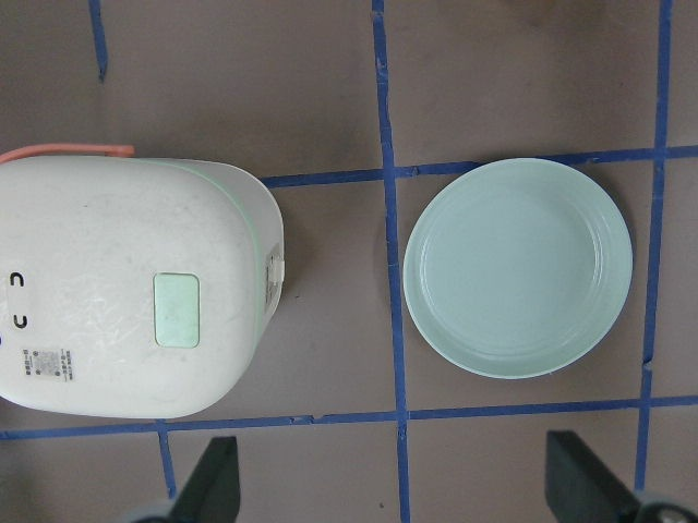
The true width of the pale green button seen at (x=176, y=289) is 2.5cm.
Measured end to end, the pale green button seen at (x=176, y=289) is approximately 4.4cm.
